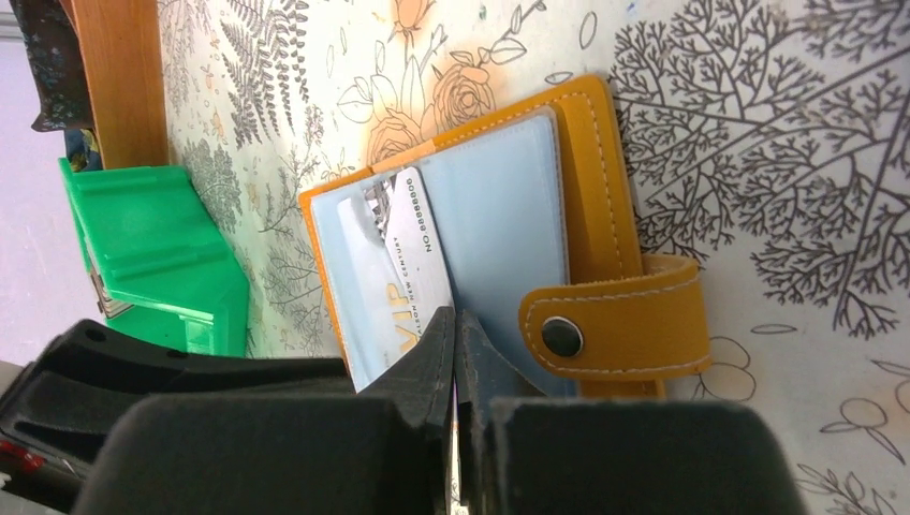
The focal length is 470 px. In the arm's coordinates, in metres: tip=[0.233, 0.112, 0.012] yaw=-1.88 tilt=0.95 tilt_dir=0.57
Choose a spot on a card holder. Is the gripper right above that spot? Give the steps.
Card holder: at (611, 326)
Going straight down, the gripper lands at: (477, 311)
Gap right in the image ≈ 0.055 m
Gap up in the image ≈ 0.019 m, after correcting for the viewing angle (in raw pixels, the point is below the landing spot)
Image right, in the arm's axes = (cos(yaw), sin(yaw)) = (cos(-1.88), sin(-1.88)) = (-0.304, -0.953)
Image up, in the arm's axes = (-sin(yaw), cos(yaw)) = (0.953, -0.304)
Move = gap right × image right + gap up × image up = 0.055 × (-0.304, -0.953) + 0.019 × (0.953, -0.304) = (0.001, -0.058) m
Goal = tip + move = (0.233, 0.112) + (0.001, -0.058) = (0.234, 0.054) m
Length of the move = √(0.001² + (-0.058)²) = 0.058 m
Lined up (within 0.02 m)? 0.058 ≥ 0.02, so no
